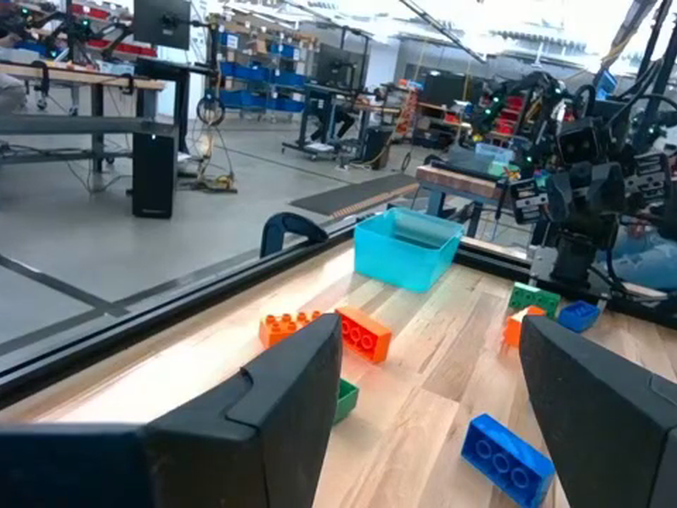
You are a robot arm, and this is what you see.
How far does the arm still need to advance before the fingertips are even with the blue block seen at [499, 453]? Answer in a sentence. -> Along the gripper's pointing direction, the blue block seen at [499, 453] lies ahead of the fingertips by 6.3 in.
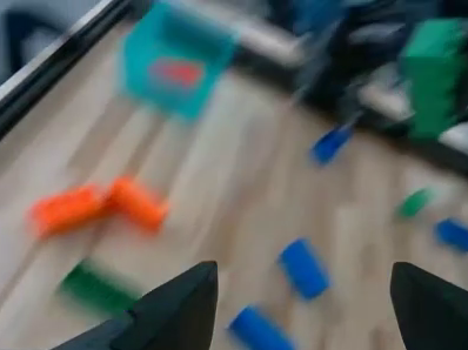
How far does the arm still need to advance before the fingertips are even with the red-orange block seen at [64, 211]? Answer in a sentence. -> Along the gripper's pointing direction, the red-orange block seen at [64, 211] lies ahead of the fingertips by 9.9 in.
